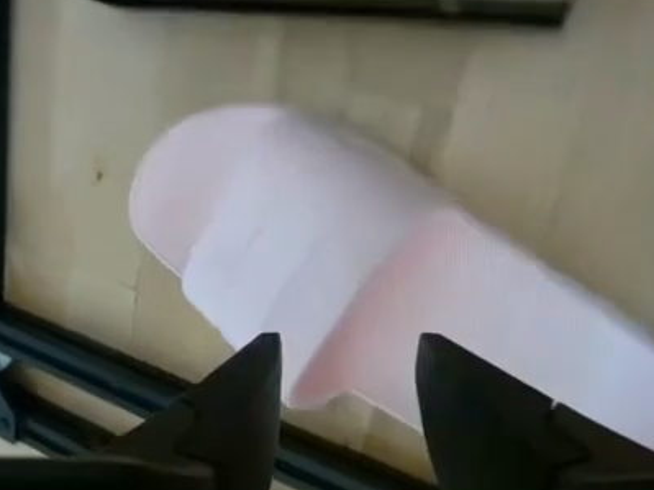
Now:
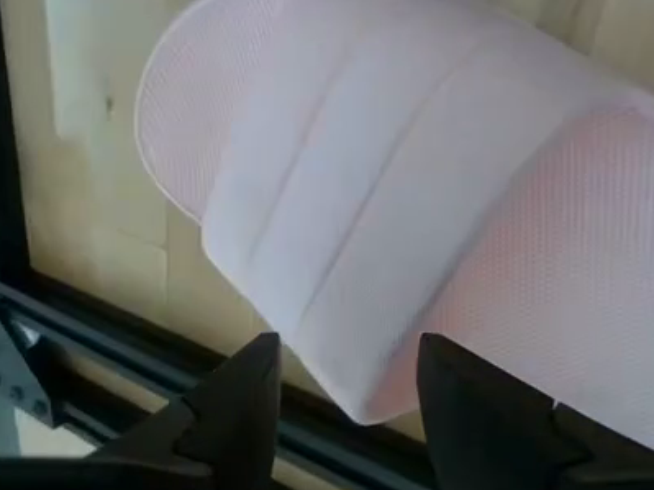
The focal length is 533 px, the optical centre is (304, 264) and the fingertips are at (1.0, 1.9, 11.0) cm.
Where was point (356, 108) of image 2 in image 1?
[296, 209]
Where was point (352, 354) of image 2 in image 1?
[289, 363]
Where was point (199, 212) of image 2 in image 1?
[179, 266]
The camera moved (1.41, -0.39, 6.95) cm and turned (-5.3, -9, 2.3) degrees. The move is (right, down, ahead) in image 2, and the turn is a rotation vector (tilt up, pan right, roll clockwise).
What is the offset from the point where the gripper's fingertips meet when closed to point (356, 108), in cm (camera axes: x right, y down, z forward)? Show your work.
In image 1: (296, 209)
Lens distortion: small
Corrected for the turn = (296, 209) rotated by (5.3, 9, -2.3) degrees = (377, 156)
Shift in y = 156 − 108 = 48 px
Pixels from centre = 156 − 264 = -108 px
Depth = (focal length × move down − pixels from centre × move ahead) ÷ shift = (533 × (-0.39) − (-108) × 6.95) ÷ 48 = (-207.87 − (-750.6)) ÷ 48 = 542.73 ÷ 48 = 11.3 cm
Right of the camera = (x − centre x) × depth ÷ focal length = (356 − 304) × 11.3 ÷ 533 = 1.1 cm
Down from the camera = (y − centre y) × depth ÷ focal length = (108 − 264) × 11.3 ÷ 533 = -3.3 cm
From the fingertips = (right, down, depth) − fingertips = (1.1, -3.3, 11.3) − (1.0, 1.9, 11.0) = (0.1, -5.2, 0.3) cm
Between the fingers? no
